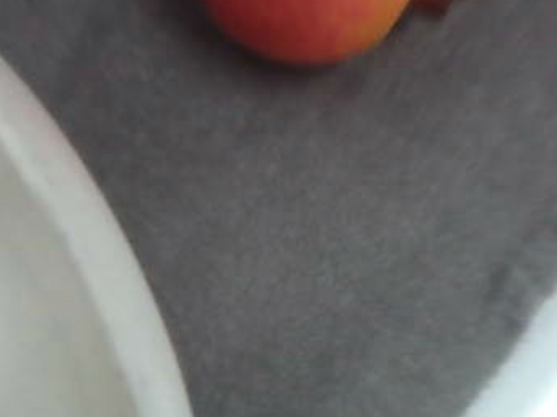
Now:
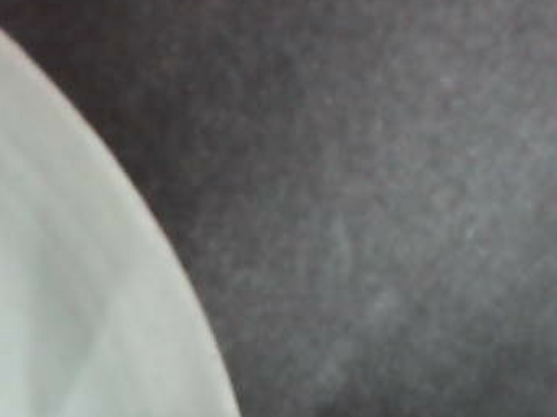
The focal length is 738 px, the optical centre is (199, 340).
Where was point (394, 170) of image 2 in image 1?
[352, 238]
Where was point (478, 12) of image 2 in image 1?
[384, 177]
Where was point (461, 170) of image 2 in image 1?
[380, 239]
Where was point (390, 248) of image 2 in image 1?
[350, 272]
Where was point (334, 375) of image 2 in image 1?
[325, 333]
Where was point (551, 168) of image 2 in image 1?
[416, 239]
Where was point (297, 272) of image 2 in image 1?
[308, 283]
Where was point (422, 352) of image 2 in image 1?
[365, 321]
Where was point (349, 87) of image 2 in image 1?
[332, 203]
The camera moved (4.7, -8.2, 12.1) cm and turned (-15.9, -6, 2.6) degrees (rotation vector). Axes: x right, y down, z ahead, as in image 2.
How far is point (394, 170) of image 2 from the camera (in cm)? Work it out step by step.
In image 1: (352, 238)
Lens distortion: small
Corrected for the turn = (352, 238) rotated by (15.9, 6, -2.6) degrees = (442, -2)
Shift in y = -2 − 170 = -172 px
Pixels from centre = -2 − 340 = -342 px
Depth = (focal length × move down − pixels from centre × move ahead) ÷ shift = (738 × (-8.2) − (-342) × 12.1) ÷ (-172) = (-6051.6 − (-4138.2)) ÷ (-172) = -1913.4 ÷ (-172) = 11.1 cm
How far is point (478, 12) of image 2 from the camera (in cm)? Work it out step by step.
In image 1: (384, 177)
Lens distortion: small
Corrected for the turn = (384, 177) rotated by (15.9, 6, -2.6) degrees = (482, -81)
Shift in y = -81 − 12 = -93 px
Pixels from centre = -81 − 340 = -421 px
Depth = (focal length × move down − pixels from centre × move ahead) ÷ shift = (738 × (-8.2) − (-421) × 12.1) ÷ (-93) = (-6051.6 − (-5094.1)) ÷ (-93) = -957.5 ÷ (-93) = 10.3 cm
